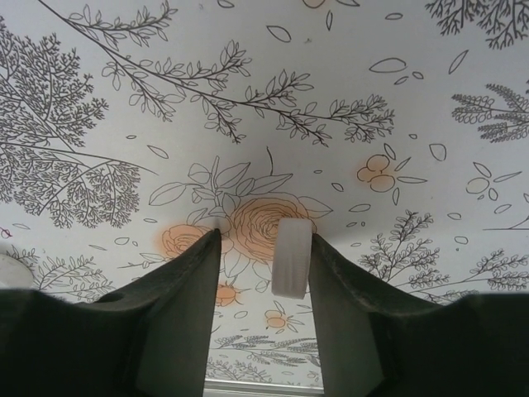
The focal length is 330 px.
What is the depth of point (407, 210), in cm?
13.6
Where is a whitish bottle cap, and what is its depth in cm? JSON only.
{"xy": [292, 256], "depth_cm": 13.0}
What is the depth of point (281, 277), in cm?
13.0
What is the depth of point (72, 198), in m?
0.144
